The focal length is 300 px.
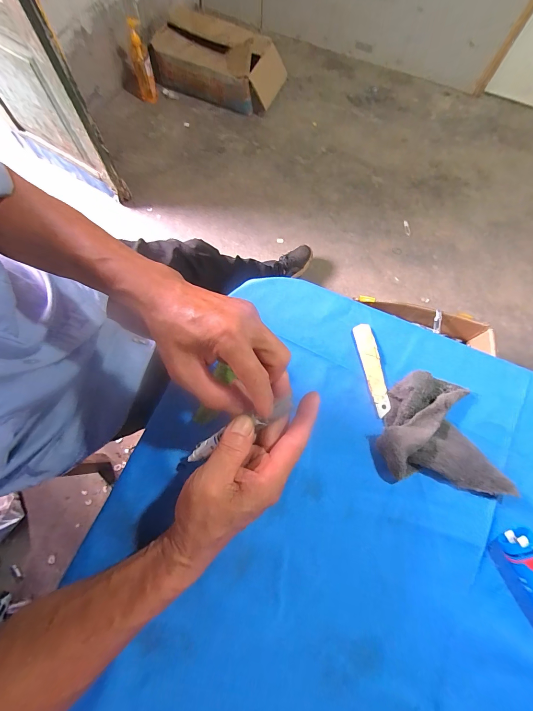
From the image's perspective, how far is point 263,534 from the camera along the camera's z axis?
1.023ft

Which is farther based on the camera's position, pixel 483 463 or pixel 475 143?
pixel 475 143

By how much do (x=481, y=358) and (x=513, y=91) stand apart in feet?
5.967

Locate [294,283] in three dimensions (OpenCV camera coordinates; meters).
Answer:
(0.038, -0.098, 0.403)

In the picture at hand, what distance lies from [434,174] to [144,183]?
4.090 ft

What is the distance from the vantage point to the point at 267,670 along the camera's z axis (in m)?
0.278

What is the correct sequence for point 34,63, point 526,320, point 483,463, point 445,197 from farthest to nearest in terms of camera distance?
point 445,197 > point 526,320 > point 34,63 > point 483,463

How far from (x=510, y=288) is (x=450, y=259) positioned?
0.813 feet

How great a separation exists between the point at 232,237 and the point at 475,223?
97.9 centimetres

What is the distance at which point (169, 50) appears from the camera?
50.69 inches

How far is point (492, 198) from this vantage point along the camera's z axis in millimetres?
1281

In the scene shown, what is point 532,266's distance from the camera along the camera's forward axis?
1.179 m

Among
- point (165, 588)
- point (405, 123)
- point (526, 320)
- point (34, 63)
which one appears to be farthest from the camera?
point (405, 123)

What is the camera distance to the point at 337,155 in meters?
1.315

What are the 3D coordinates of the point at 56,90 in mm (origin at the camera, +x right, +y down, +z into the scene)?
(-596, -754, 833)

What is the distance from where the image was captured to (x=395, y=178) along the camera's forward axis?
1236 millimetres

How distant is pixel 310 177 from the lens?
1290mm

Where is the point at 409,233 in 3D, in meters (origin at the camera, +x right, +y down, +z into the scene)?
(0.571, -0.492, 1.194)

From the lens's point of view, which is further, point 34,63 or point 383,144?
point 383,144

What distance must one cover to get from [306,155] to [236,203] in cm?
40.5

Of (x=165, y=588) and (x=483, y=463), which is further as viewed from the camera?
(x=483, y=463)

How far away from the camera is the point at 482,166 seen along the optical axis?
1330mm

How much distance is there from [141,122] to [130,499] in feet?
5.504
